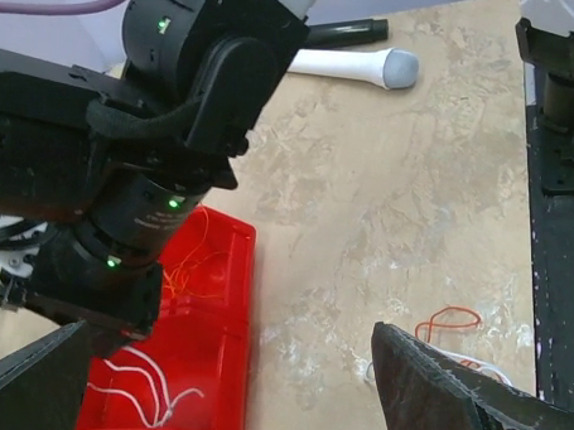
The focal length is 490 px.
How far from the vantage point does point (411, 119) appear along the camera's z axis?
61.8 centimetres

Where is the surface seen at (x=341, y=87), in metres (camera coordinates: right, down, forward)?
(0.073, -0.173, 0.694)

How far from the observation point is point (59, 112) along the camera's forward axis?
20.4 cm

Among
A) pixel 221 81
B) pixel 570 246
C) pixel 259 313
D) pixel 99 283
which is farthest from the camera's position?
pixel 259 313

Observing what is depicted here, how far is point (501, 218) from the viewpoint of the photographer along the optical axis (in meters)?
0.497

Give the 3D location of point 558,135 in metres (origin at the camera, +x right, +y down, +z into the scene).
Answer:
(0.275, -0.080, 0.522)

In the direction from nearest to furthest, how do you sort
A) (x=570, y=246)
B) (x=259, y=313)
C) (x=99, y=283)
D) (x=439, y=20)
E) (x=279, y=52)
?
(x=279, y=52) → (x=99, y=283) → (x=570, y=246) → (x=259, y=313) → (x=439, y=20)

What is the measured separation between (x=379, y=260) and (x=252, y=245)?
0.440ft

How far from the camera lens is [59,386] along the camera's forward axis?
0.117 meters

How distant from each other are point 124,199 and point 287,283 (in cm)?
30.4

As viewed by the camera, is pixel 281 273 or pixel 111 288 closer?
pixel 111 288

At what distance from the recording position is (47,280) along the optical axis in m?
0.275

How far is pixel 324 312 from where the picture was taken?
19.30 inches

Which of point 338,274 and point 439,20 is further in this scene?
point 439,20

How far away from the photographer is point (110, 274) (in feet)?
0.897

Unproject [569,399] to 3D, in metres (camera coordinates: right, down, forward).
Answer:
(0.217, 0.142, 0.379)

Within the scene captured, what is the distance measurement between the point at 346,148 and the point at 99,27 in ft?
1.967

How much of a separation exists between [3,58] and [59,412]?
15.3cm

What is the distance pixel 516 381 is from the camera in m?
0.400

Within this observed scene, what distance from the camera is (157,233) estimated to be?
0.858 ft

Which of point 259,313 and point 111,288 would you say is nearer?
point 111,288

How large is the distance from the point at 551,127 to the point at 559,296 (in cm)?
18.9

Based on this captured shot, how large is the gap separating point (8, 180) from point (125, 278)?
0.102m
